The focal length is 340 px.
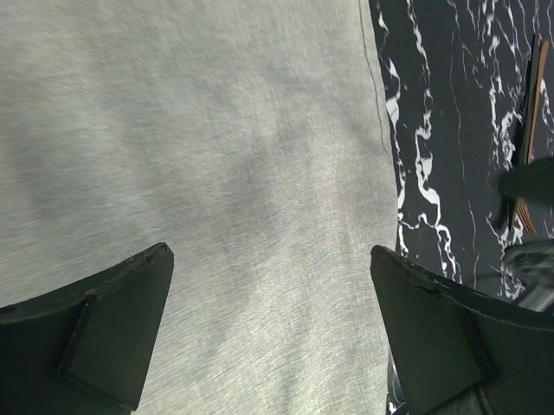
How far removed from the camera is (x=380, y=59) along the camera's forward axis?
0.244 meters

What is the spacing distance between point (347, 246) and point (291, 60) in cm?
13.2

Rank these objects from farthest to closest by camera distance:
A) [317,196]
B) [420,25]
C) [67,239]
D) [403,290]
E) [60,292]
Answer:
[420,25], [317,196], [67,239], [403,290], [60,292]

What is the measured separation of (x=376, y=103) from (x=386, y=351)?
0.201 metres

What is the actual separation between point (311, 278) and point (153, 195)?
118mm

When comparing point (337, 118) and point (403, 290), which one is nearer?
point (403, 290)

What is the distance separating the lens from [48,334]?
0.218 ft

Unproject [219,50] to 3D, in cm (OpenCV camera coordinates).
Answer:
(-3.2, -8.7, 18.2)

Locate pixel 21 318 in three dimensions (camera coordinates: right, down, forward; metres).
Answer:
(-0.049, 0.021, 0.063)

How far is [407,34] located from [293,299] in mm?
216

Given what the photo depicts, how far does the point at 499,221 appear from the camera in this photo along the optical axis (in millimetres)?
358

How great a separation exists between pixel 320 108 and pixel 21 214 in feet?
0.567

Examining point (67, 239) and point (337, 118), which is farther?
point (337, 118)

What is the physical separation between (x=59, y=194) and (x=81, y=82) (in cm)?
5.1

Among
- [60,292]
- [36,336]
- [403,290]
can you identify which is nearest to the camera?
[36,336]

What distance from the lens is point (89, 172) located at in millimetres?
156

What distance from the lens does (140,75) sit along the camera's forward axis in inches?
6.42

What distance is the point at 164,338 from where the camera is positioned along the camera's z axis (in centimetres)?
18.2

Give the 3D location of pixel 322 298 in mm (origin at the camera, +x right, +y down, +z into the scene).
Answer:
(31, 62, 238)

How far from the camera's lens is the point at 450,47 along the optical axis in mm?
285

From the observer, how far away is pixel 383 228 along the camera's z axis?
0.264 metres

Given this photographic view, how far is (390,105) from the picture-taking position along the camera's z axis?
0.834 feet

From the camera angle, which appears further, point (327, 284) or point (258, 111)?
point (327, 284)
